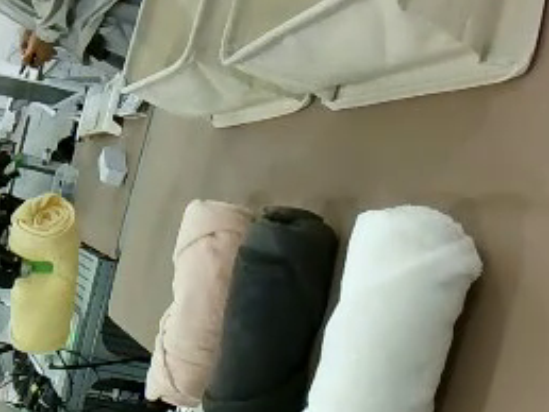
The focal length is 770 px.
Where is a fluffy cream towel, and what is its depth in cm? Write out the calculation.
Position in the image: (211, 236)
Endpoints: (170, 401), (221, 202)
Size in pixels = √((221 − 170)² + (401 − 202)²) = 205 px
True size ≈ 20.7 cm
Depth = focal length × true size ÷ size in pixels = 770 × 20.7 ÷ 205 = 77.8 cm
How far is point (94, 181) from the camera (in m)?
2.547
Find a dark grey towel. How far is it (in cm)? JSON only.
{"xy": [288, 258], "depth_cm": 60.0}
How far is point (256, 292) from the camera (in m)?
0.609
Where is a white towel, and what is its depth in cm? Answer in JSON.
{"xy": [416, 264], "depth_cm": 42.8}
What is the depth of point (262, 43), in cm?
56.6
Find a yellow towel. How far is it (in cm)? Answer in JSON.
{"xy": [45, 221], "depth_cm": 90.5}
